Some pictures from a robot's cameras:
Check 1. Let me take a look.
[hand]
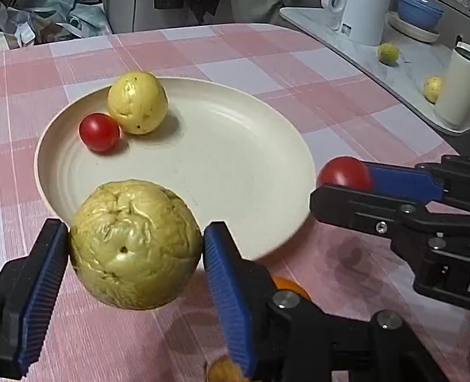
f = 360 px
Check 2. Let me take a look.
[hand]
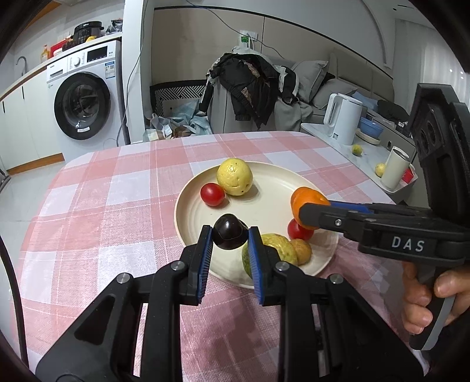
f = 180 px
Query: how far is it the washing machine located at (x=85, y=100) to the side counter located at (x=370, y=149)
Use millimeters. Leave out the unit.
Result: 1873
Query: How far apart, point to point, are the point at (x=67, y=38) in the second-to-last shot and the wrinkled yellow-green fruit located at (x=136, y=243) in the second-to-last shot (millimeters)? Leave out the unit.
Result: 1411
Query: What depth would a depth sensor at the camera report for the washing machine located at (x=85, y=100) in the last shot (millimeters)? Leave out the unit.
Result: 905
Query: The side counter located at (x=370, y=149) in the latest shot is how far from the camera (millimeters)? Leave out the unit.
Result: 736
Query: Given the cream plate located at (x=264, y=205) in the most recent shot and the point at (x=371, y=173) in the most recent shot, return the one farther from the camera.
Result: point at (x=371, y=173) in the most recent shot
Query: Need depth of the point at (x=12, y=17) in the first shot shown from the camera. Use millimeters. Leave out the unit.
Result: 1036
